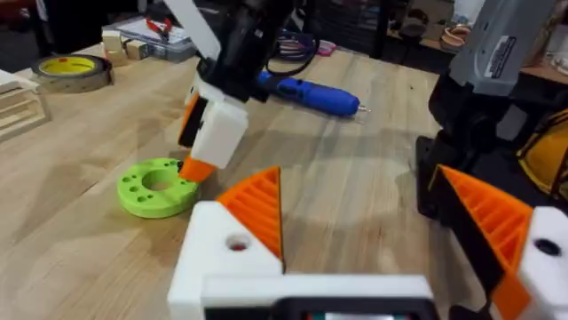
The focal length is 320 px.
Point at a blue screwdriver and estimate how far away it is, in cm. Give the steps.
Pixel: (330, 100)
Opposite edges: (309, 107), (315, 84)
Size in pixels = sqrt((315 - 309)^2 + (107 - 84)^2) = 24 px
Real size: about 4.3 cm
Distance from the camera = focal length * real size / size in pixels = 320 * 4.3 / 24 = 57.3 cm
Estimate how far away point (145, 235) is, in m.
0.335
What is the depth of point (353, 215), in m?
0.400
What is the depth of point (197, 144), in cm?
31.1
